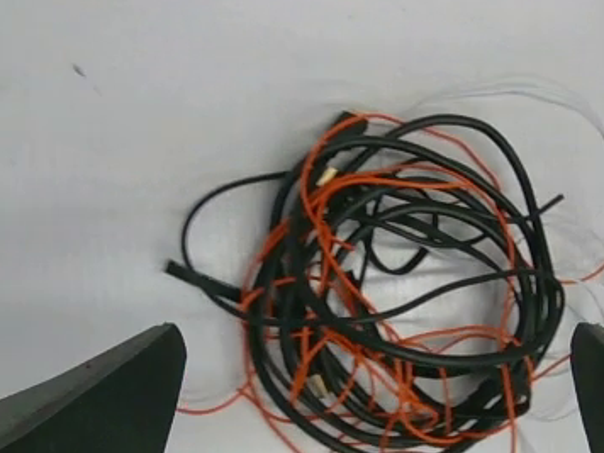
- What's the distance to the point at (185, 102) from the camera position? Use cm. No need to be exact.
= 33
- From the camera, how far is the point at (53, 309)? Use cm. No need to be exact.
= 31
- how about the point at (341, 419), is it farther than 50 cm from the camera
= No
- Please tell me the depth of the point at (290, 297) as seen from the camera. Use cm. No need to be exact.
= 31
- What is the distance between the point at (316, 73) and the point at (185, 102), measured point to point? Use cm. No need to be exact.
= 7
- Tell me how far into the scene the point at (520, 245) sits, measured from the camera. Use cm. No need to be exact.
= 36
